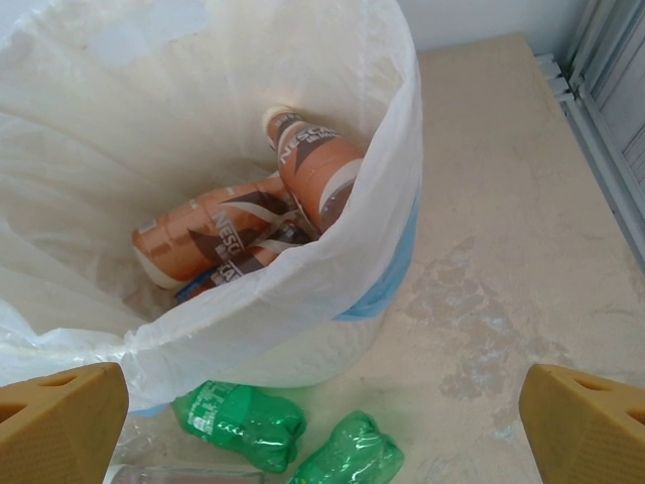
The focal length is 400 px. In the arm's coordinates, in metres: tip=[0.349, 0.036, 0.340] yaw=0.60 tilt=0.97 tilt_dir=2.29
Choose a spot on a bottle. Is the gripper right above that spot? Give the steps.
Bottle: pixel (359, 454)
Spot straight below the gripper: (380, 433)
Gap right in the image: about -0.018 m
Gap up in the image: about -0.016 m
Image right, in the arm's axes = (cos(yaw), sin(yaw)) = (cos(0.60), sin(0.60)) = (0.825, 0.565)
Image up, in the arm's axes = (-sin(yaw), cos(yaw)) = (-0.565, 0.825)
Move = gap right * image right + gap up * image up = -0.018 * (0.825, 0.565) + (-0.016) * (-0.565, 0.825) = (-0.006, -0.023) m
New position = tip + move = (0.349, 0.036) + (-0.006, -0.023) = (0.343, 0.013) m
Length of the move = sqrt((-0.006)^2 + (-0.023)^2) = 0.024 m
Lined up (within 0.02 m)? 0.024 >= 0.02, so no
